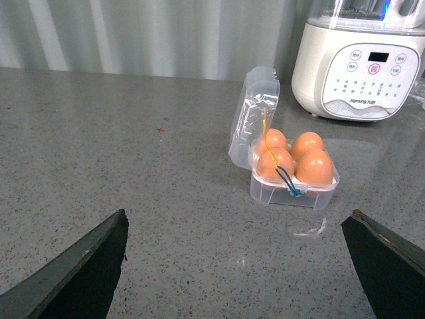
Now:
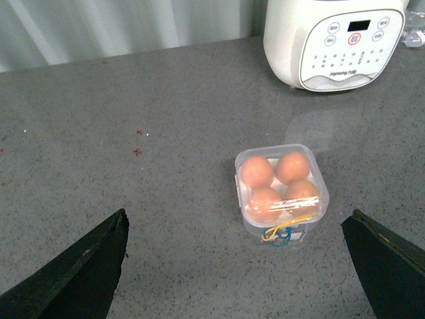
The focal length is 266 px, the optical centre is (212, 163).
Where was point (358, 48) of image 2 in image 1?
[378, 79]
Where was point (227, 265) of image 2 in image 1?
[226, 219]
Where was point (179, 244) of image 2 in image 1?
[180, 195]
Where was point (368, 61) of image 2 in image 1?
[386, 94]
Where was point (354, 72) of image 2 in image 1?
[373, 102]
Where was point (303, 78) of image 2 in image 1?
[325, 100]
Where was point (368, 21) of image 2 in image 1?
[387, 54]
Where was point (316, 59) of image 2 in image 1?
[338, 83]
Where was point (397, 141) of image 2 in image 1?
[415, 165]
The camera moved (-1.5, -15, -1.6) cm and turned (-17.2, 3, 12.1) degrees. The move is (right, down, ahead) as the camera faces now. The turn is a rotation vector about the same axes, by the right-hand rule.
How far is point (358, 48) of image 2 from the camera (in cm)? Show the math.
Same point in image 1: (378, 79)
Lens distortion: small
With the camera's turn undone = (378, 79) rotated by (17.2, -3, -12.1) degrees = (354, -55)
Shift in y = -55 - 48 = -103 px
Pixels from centre = -55 - 163 = -218 px
Depth = (focal length * move down - pixels from centre * move ahead) / shift = (266 * (-15) - (-218) * (-1.6)) / (-103) = (-3990 - 348.8) / (-103) = -4338.8 / (-103) = 42.1 cm
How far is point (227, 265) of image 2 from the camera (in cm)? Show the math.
Same point in image 1: (226, 219)
Lens distortion: small
With the camera's turn undone = (226, 219) rotated by (17.2, -3, -12.1) degrees = (215, 136)
Shift in y = 136 - 265 = -129 px
Pixels from centre = 136 - 163 = -27 px
Depth = (focal length * move down - pixels from centre * move ahead) / shift = (266 * (-15) - (-27) * (-1.6)) / (-129) = (-3990 - 43.2) / (-129) = -4033.2 / (-129) = 31.3 cm
